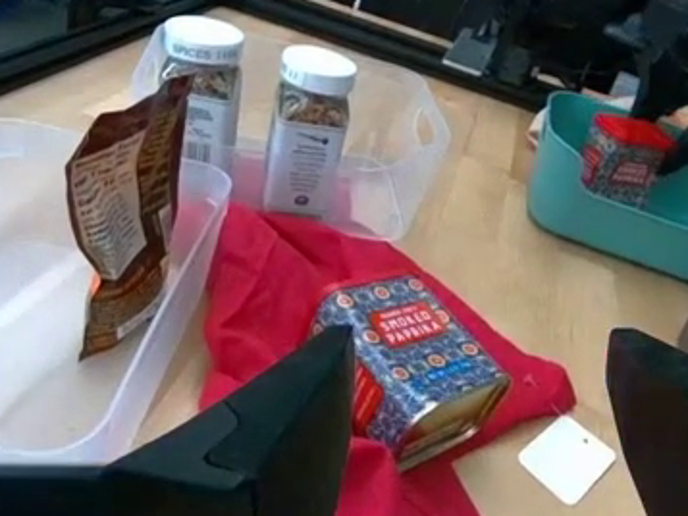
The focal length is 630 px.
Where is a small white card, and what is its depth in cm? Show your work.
Position in the image: (565, 461)
Edge pixels: (540, 435), (595, 483)
Size in pixels = sqrt((595 - 540)^2 + (483 - 435)^2) = 73 px
True size: about 3.5 cm
Distance = focal length * true size / size in pixels = 630 * 3.5 / 73 = 30.2 cm
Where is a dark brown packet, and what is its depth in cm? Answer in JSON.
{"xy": [132, 210], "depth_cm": 28.0}
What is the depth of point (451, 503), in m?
0.27
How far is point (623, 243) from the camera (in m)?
0.47
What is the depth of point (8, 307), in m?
0.30
